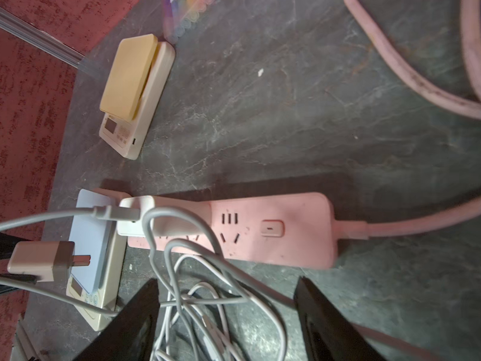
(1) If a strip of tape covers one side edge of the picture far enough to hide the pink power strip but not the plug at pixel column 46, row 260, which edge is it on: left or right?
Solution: right
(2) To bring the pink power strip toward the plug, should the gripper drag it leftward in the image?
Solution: yes
